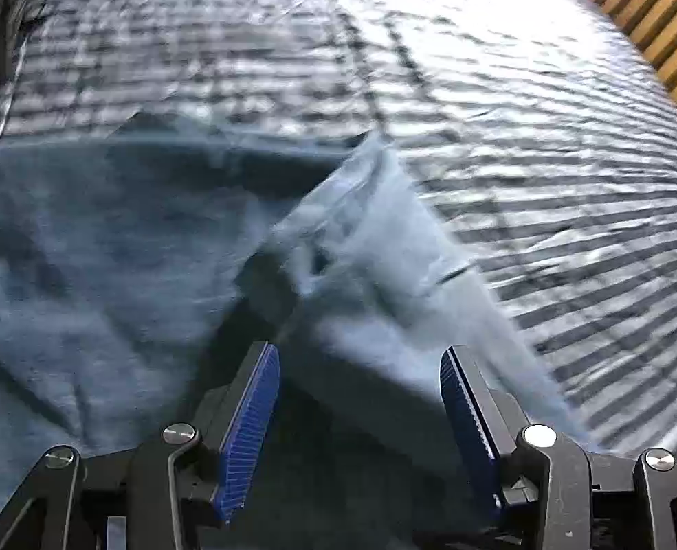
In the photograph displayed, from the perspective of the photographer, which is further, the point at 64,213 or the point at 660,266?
the point at 660,266

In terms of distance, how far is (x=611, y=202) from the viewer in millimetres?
374

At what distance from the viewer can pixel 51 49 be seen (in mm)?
263

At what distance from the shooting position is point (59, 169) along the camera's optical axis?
20.6 centimetres

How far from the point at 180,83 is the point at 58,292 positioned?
19.0cm

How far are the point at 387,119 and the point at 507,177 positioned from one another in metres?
0.116

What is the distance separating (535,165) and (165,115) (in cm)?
32.0

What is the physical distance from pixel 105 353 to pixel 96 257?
0.052 m

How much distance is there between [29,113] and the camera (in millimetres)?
235

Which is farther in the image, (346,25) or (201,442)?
(346,25)

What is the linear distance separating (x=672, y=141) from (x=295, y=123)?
63.6cm

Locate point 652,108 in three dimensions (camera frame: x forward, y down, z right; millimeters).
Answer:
(546, -279, 548)

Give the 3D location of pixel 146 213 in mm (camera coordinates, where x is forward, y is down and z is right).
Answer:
(218, -33, -108)

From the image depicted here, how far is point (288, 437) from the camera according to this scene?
19.8 centimetres

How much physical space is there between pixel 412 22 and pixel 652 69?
0.673 m

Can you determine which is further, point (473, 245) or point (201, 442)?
point (473, 245)

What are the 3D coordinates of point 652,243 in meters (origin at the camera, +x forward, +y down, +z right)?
(0.372, -0.027, 0.345)

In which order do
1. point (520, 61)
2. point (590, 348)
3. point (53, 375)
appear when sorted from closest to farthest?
1. point (53, 375)
2. point (590, 348)
3. point (520, 61)

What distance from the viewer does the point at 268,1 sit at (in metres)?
0.363

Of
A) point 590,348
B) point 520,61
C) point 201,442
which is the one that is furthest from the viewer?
point 520,61

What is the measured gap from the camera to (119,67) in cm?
27.5

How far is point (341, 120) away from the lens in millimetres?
314

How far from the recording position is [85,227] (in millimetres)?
202
